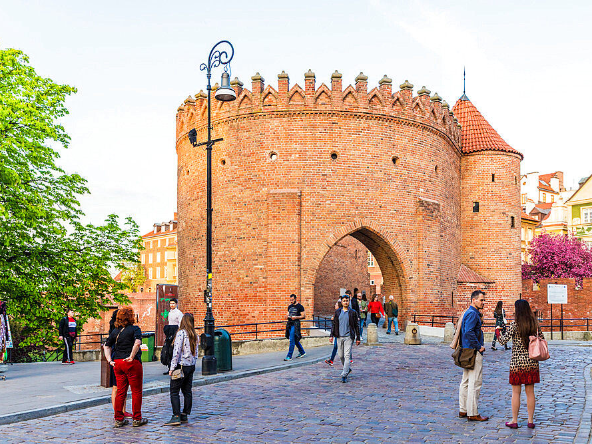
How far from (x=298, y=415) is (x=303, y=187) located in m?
16.5

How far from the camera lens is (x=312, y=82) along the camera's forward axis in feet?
83.3

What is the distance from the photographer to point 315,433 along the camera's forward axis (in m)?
7.49

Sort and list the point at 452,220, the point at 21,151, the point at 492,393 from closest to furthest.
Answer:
the point at 492,393 → the point at 21,151 → the point at 452,220

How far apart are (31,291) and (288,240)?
9.50 metres

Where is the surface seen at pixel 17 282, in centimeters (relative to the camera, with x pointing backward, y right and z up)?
(-1916, -870, -189)

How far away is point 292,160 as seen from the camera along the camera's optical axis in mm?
24829

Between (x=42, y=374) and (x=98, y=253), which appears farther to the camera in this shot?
(x=98, y=253)

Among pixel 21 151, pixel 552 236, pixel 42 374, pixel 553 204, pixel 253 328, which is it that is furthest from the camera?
pixel 553 204

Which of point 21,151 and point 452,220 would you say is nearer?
point 21,151

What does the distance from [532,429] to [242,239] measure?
17.9 metres

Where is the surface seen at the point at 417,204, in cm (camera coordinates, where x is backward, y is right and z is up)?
(-2609, 520, 77)

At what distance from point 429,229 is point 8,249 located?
53.7 ft

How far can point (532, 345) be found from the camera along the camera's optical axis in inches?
294

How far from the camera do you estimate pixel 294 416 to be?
28.2 ft

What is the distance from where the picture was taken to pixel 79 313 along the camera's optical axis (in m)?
22.2

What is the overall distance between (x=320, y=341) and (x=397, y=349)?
10.2 feet

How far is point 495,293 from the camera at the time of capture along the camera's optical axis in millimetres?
29479

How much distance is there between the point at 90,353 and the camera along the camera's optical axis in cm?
1860

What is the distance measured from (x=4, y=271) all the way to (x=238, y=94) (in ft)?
38.3

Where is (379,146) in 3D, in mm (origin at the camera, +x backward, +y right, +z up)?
(-25471, 3469, 3136)

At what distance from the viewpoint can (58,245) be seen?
21.0m

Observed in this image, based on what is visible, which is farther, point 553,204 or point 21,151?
point 553,204
